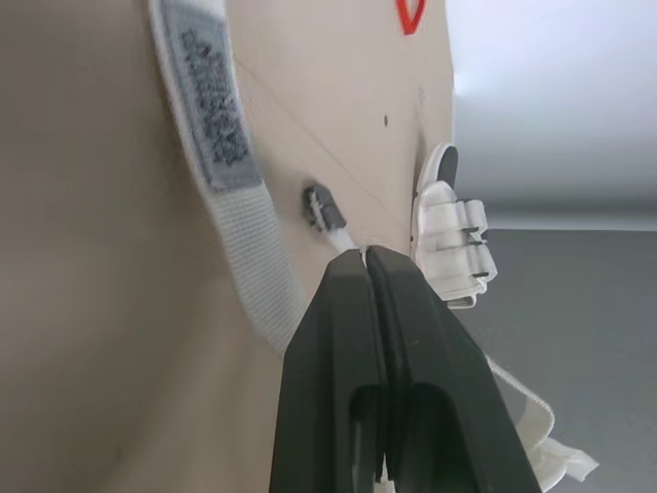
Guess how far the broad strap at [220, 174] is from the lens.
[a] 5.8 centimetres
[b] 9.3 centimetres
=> [b] 9.3 centimetres
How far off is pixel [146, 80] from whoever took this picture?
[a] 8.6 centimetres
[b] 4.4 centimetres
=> [a] 8.6 centimetres
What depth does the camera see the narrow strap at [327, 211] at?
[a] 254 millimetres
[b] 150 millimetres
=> [b] 150 millimetres
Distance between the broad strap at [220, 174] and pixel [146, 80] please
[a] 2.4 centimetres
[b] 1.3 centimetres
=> [a] 2.4 centimetres
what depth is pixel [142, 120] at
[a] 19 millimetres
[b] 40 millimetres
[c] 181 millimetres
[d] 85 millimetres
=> [d] 85 millimetres
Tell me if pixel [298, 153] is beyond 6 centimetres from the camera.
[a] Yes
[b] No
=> [a] Yes
